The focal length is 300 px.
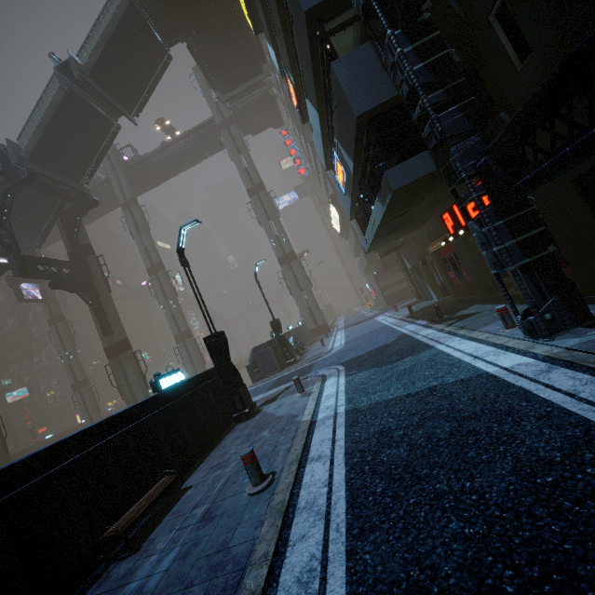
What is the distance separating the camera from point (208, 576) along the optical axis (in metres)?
3.32

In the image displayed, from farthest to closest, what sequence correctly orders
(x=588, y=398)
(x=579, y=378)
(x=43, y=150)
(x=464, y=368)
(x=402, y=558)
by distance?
(x=43, y=150), (x=464, y=368), (x=579, y=378), (x=588, y=398), (x=402, y=558)

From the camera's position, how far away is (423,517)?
2.82 m

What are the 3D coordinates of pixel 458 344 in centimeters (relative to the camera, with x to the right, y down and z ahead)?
(416, 120, 768)

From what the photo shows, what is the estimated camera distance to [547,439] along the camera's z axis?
3088 millimetres

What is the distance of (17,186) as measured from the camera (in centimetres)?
2019

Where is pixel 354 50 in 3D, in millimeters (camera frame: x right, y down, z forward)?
(1356, -5872, 7084)

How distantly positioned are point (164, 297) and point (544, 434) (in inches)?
1507

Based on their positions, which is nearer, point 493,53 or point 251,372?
point 493,53

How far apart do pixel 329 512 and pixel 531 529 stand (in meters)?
2.01

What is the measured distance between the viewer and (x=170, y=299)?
36313 millimetres

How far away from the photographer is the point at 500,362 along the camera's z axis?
544 centimetres

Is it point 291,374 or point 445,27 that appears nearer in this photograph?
point 445,27

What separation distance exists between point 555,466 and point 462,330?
6.57 meters

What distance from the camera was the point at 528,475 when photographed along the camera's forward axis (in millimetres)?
2761

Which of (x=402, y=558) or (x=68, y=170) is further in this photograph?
(x=68, y=170)

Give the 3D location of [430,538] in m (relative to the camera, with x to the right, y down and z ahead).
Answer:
(1.15, 2.08, 2.57)

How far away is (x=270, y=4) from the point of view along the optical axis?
35.2ft

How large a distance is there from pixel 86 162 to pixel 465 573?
104 ft

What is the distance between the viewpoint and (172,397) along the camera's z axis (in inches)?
319

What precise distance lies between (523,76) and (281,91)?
1537 inches

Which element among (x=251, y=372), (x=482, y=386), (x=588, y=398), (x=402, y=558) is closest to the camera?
(x=402, y=558)

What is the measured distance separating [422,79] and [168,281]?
35.7 meters
